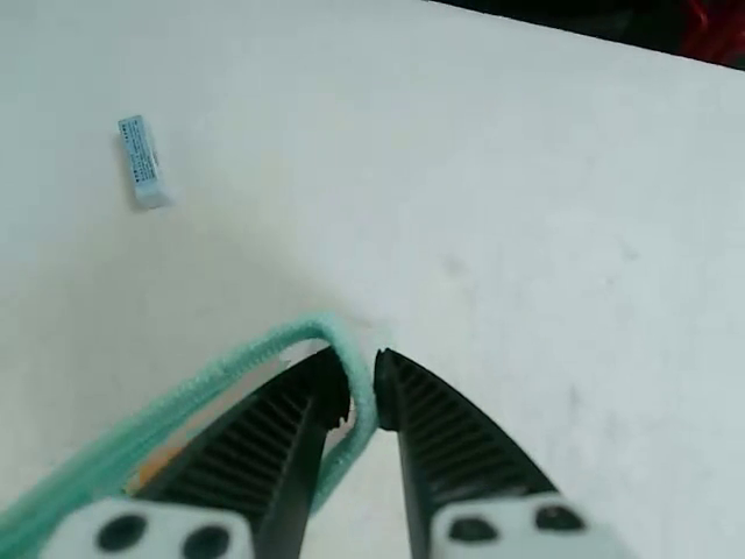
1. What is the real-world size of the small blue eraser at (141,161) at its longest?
0.063 m.
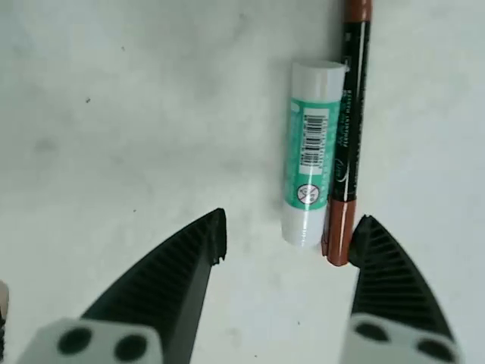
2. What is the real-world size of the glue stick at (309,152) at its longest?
0.092 m.
